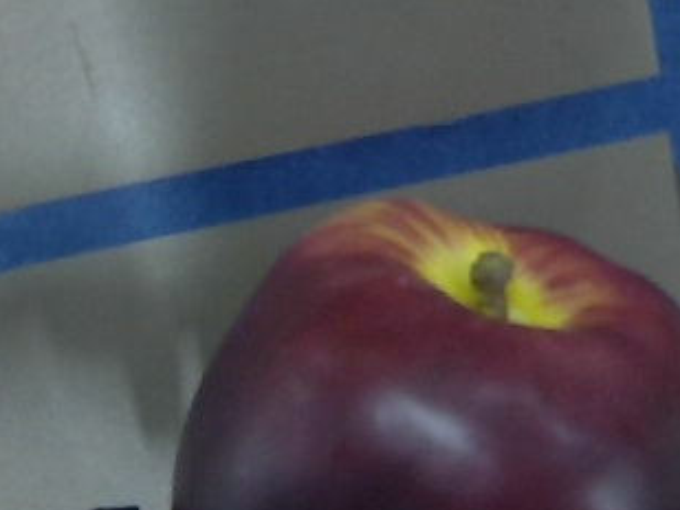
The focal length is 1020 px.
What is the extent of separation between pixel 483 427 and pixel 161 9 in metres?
0.088

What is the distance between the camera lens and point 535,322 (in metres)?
0.134

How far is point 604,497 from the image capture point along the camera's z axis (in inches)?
4.64

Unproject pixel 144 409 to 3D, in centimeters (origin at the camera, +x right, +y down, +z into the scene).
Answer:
(-3.4, 2.7, 18.0)

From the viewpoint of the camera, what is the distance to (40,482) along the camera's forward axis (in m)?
0.182

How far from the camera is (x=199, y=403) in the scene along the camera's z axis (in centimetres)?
13.6

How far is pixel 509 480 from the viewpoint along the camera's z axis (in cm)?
11.6

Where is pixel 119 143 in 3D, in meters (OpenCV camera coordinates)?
(-0.036, -0.018, 0.169)

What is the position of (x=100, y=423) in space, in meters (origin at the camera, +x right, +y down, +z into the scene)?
(-0.041, 0.029, 0.180)

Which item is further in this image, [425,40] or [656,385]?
[425,40]

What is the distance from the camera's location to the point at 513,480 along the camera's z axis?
4.56 inches

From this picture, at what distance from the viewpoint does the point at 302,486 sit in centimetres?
11.9

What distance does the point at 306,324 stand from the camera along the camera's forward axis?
12.7 cm

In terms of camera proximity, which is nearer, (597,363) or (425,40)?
(597,363)

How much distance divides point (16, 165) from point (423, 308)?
3.10 inches

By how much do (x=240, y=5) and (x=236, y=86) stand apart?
0.013 meters

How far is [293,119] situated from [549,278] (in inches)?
2.08

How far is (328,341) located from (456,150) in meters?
0.061

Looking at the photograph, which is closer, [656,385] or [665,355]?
[656,385]

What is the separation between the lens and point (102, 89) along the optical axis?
0.166 meters
